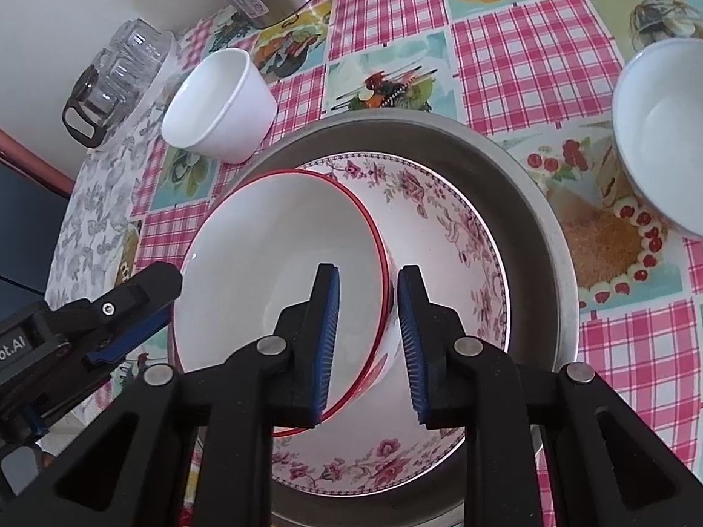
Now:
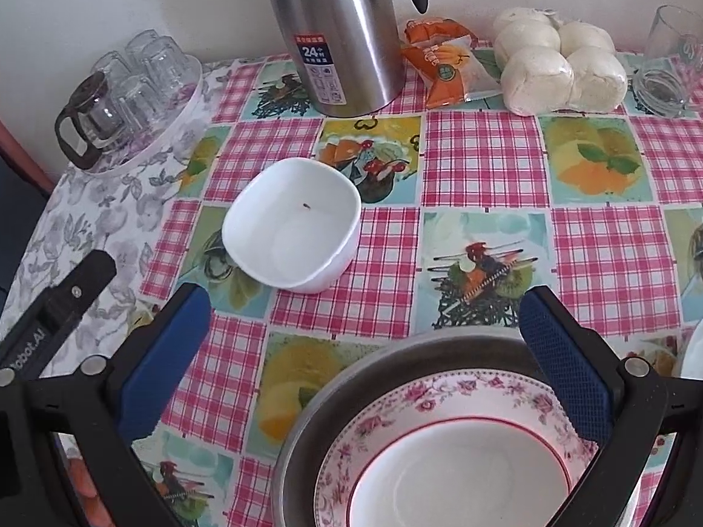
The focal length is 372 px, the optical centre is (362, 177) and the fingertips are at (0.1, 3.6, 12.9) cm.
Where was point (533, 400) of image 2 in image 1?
[400, 185]
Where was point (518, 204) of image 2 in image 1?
[415, 31]
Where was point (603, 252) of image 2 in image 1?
[513, 45]
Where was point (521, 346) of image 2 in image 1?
[375, 125]
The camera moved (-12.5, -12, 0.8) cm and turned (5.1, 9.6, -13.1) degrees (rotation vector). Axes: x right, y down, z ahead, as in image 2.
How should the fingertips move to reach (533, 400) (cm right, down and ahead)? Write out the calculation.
In image 1: (400, 185)
Lens distortion: too large to triangulate
Depth ≈ 18.7 cm
Right of the camera ≈ 10.9 cm
Down from the camera ≈ 14.2 cm
Offset = (right, down, depth) - fingertips = (10.9, 14.2, 18.7) - (0.1, 3.6, 12.9) = (10.8, 10.6, 5.8) cm
Between the fingers? no
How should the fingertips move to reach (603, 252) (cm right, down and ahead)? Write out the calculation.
In image 1: (513, 45)
Lens distortion: too large to triangulate
Depth ≈ 27.4 cm
Right of the camera ≈ 21.4 cm
Down from the camera ≈ 6.6 cm
Offset = (right, down, depth) - fingertips = (21.4, 6.6, 27.4) - (0.1, 3.6, 12.9) = (21.3, 3.0, 14.5) cm
Between the fingers? no
